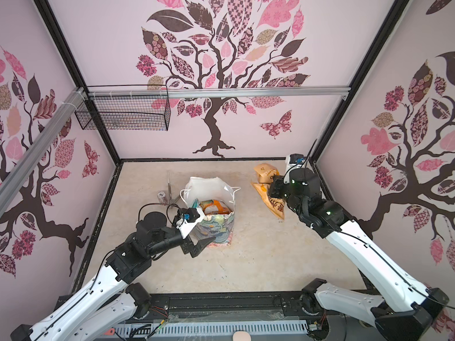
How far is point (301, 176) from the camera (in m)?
0.519
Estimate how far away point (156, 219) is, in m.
0.520
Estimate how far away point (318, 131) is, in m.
1.160
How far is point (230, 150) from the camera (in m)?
1.231
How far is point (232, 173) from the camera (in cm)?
118.0
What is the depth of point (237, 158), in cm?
124.4
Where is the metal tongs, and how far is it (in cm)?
(169, 186), 109.5 cm
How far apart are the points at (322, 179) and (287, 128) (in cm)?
36.4
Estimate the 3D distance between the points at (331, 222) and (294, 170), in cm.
15.3
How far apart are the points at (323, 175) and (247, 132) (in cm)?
51.6
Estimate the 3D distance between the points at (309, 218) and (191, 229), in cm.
30.1
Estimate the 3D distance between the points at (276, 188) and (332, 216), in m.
0.184
